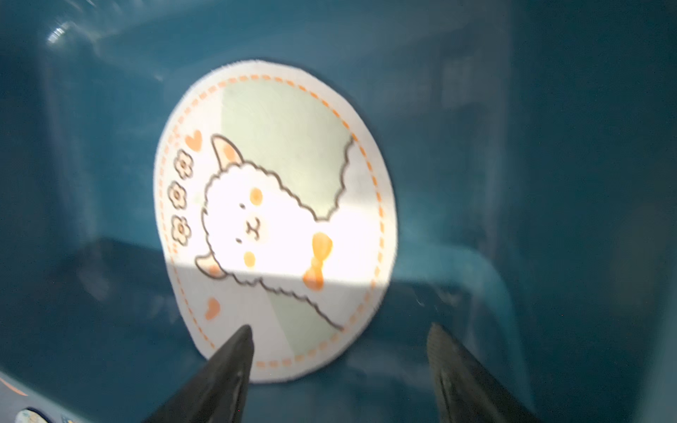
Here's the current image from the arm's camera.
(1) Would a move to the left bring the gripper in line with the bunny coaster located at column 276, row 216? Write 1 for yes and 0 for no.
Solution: 1
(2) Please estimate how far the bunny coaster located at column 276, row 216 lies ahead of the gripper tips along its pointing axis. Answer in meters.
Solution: approx. 0.064 m
